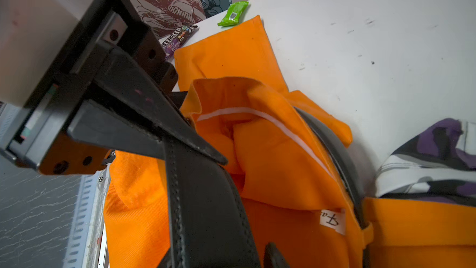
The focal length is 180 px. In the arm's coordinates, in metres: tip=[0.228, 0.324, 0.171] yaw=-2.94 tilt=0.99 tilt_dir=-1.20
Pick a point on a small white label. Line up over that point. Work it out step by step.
Small white label: at (331, 218)
Spot straight below the gripper: (224, 252)
Offset right in the picture ~ 0.084 m
Offset up in the picture ~ 0.031 m
Picture right, in the arm's axes = (cos(yaw), sin(yaw)) = (cos(-2.94), sin(-2.94)) = (-0.980, -0.200)
Picture up, in the arm's axes = (-sin(yaw), cos(yaw)) = (0.200, -0.980)
Move = offset right * picture right + offset up * picture up = 0.084 * (-0.980, -0.200) + 0.031 * (0.200, -0.980) = (-0.076, -0.047) m
New position = tip + move = (0.228, 0.324) + (-0.076, -0.047) = (0.152, 0.277) m
Length of the move = sqrt((-0.076)**2 + (-0.047)**2) = 0.089 m
Lined up before the move (within 0.02 m)? 0.089 >= 0.02, so no
